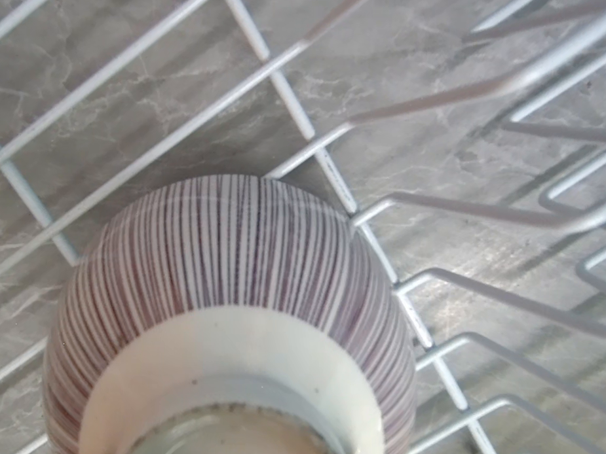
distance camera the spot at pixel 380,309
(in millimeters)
117 mm.
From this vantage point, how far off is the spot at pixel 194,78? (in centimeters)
14.8 cm.
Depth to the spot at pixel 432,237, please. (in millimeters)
173 mm.
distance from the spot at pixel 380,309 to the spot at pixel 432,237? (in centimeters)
6.5 cm.
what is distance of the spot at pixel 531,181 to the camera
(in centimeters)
17.6 cm.
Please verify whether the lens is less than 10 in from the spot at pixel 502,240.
Yes.
